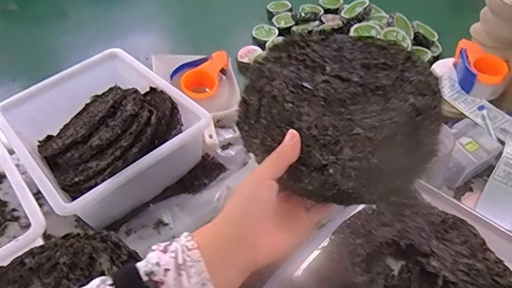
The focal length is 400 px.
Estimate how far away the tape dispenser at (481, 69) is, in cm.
98.1
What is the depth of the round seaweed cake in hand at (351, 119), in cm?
39.5
